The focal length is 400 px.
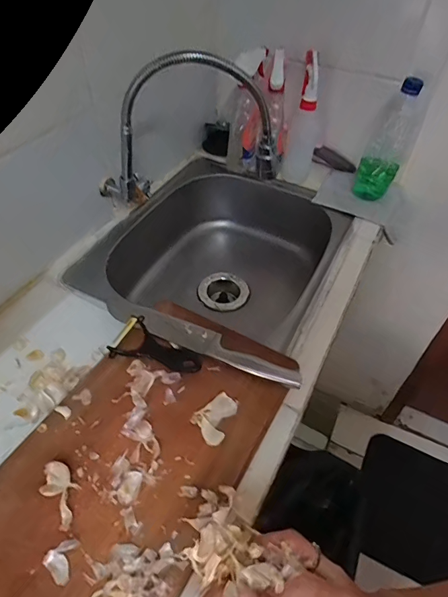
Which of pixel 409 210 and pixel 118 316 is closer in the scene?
pixel 118 316

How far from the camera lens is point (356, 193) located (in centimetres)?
86.0

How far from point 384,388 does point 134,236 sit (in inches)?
41.00

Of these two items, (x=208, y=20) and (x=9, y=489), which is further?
(x=208, y=20)

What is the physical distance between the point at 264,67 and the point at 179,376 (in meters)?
0.633

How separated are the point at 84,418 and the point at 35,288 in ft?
0.893

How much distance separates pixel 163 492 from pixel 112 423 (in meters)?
0.098

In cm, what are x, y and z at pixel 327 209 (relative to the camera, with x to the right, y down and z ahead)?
(21.1, -18.1, 81.4)

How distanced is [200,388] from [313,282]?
1.067 ft

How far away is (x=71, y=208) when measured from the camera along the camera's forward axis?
74.2cm

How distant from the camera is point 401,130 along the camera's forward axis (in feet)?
2.561

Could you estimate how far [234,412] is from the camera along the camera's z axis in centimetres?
46.4

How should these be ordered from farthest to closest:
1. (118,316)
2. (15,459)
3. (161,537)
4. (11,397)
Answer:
(118,316) → (11,397) → (15,459) → (161,537)

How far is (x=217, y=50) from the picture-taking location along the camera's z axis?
2.718ft

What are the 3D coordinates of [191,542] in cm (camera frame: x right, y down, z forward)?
(-3.1, 23.1, 37.9)

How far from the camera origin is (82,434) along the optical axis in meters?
0.449

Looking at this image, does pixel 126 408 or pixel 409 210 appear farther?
pixel 409 210

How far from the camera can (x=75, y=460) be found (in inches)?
16.91

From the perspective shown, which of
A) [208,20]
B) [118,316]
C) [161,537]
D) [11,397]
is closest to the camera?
[161,537]

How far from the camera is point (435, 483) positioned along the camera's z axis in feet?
4.484

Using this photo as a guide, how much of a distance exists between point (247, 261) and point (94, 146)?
16.54 inches

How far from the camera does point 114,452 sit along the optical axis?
436mm

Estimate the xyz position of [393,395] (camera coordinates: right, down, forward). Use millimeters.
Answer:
(613, 352, 1451)
